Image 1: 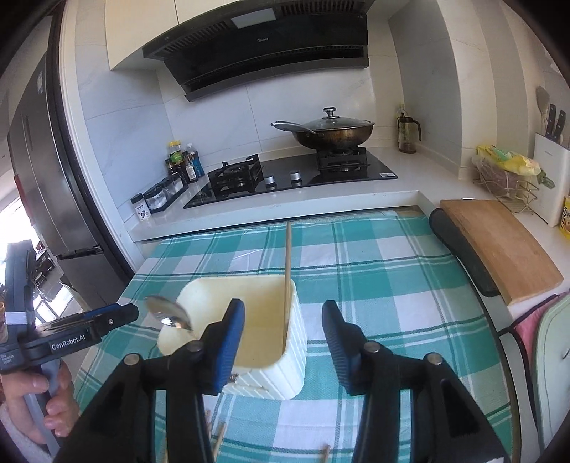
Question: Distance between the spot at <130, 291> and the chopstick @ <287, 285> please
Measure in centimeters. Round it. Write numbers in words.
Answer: fifty-one centimetres

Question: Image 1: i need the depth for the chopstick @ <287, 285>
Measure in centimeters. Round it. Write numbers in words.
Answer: twenty-six centimetres

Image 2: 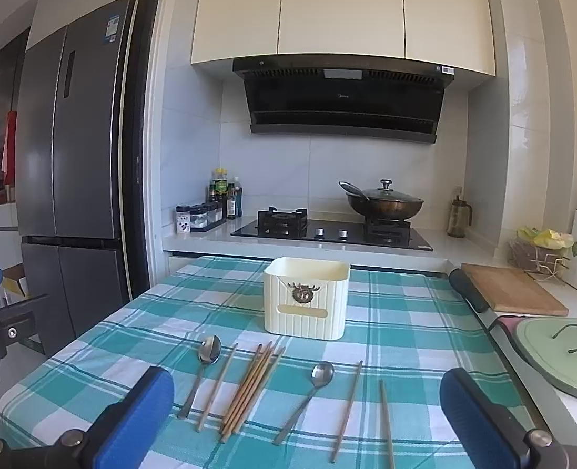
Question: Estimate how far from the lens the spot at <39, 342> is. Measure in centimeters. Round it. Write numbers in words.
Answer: one hundred fifty centimetres

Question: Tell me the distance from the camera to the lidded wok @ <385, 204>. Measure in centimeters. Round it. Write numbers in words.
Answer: one hundred seventeen centimetres

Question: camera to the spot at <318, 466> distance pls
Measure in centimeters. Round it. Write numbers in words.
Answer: thirty centimetres

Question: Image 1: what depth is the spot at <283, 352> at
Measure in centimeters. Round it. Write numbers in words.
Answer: nineteen centimetres

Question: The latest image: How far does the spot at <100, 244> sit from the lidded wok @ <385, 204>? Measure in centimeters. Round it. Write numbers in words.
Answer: one hundred fifteen centimetres

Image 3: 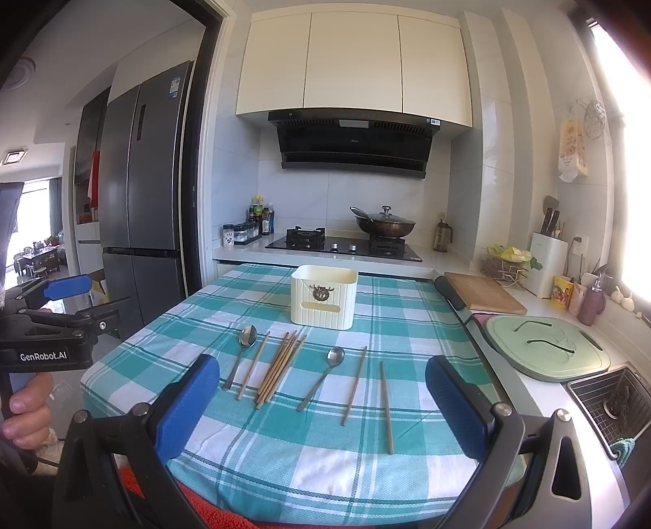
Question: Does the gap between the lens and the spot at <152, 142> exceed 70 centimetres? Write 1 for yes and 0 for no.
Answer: 1

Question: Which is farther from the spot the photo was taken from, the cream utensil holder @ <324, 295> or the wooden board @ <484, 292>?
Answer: the wooden board

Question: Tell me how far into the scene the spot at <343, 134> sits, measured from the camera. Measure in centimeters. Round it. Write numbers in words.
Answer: one hundred twenty-two centimetres

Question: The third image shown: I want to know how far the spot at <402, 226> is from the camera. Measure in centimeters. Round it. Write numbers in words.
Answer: one hundred sixteen centimetres

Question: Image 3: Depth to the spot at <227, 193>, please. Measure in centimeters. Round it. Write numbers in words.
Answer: one hundred nineteen centimetres

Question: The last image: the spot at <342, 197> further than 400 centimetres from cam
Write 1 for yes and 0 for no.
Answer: 0

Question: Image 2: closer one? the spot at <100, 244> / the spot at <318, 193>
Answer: the spot at <100, 244>

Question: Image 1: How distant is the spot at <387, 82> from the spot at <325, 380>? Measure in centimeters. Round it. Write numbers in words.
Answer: one hundred twenty-one centimetres

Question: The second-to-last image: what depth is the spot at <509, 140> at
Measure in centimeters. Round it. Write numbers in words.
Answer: ninety-three centimetres

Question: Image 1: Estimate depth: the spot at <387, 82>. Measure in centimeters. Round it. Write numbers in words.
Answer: seventy-six centimetres

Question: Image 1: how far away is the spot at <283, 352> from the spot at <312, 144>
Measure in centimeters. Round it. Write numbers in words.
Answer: sixty-nine centimetres

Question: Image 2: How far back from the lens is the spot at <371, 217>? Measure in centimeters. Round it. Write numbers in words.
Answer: one hundred twenty-five centimetres

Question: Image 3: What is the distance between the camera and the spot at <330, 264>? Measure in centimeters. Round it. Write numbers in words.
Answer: one hundred six centimetres

